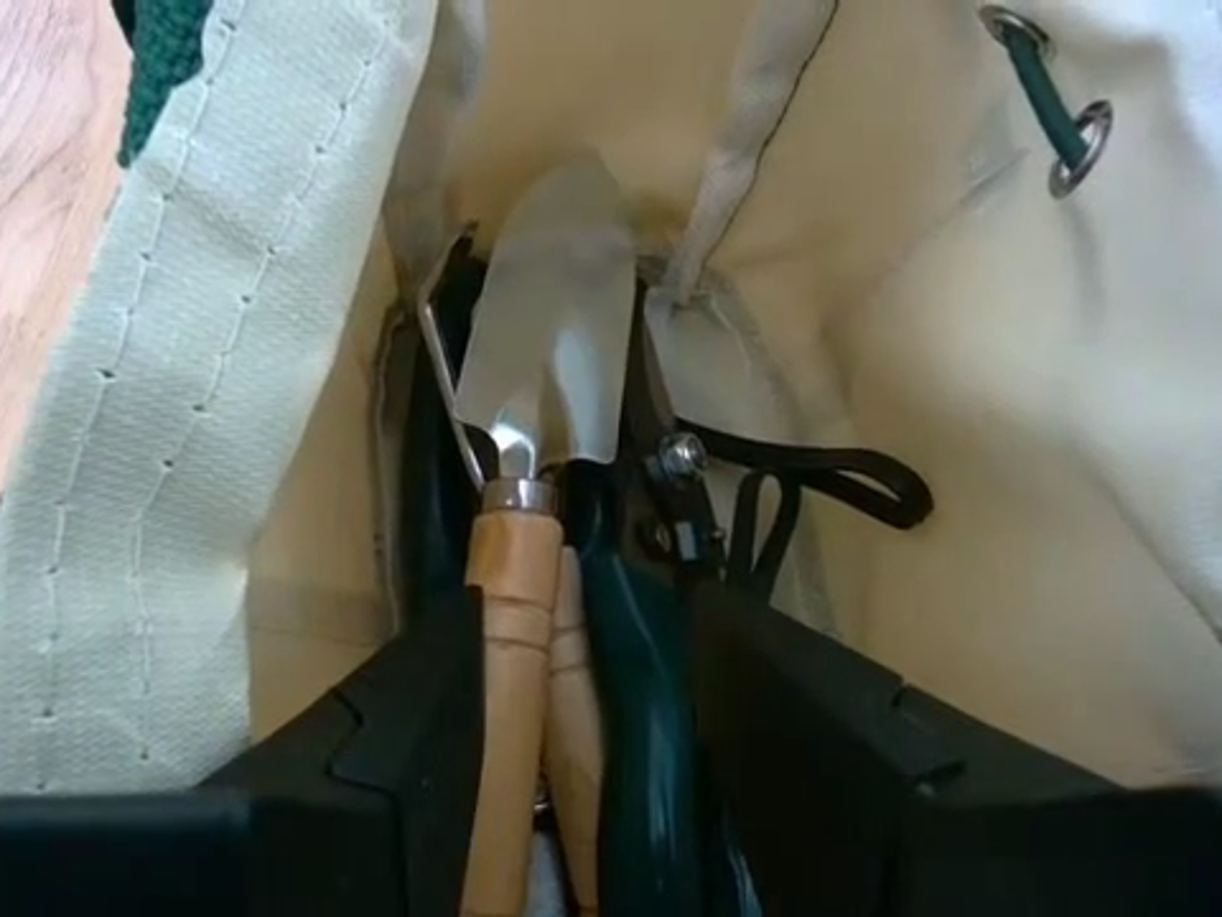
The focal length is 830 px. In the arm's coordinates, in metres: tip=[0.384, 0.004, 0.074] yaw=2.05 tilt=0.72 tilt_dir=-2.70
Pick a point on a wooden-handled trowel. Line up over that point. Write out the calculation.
Wooden-handled trowel: at (538, 436)
Going straight down, the gripper lands at: (556, 652)
Error right in the image ≈ -0.002 m
Error up in the image ≈ 0.042 m
Image right, in the arm's axes = (cos(yaw), sin(yaw)) = (cos(2.05), sin(2.05)) = (-0.461, 0.887)
Image up, in the arm's axes = (-sin(yaw), cos(yaw)) = (-0.887, -0.461)
Move = error right · image right + error up · image up = -0.002 · (-0.461, 0.887) + 0.042 · (-0.887, -0.461) = (-0.036, -0.021) m
New position = tip + move = (0.384, 0.004) + (-0.036, -0.021) = (0.348, -0.017) m
Length of the move = √((-0.036)² + (-0.021)²) = 0.042 m
Lined up to begin with (within 0.02 m)? 0.042 ≥ 0.02, so no
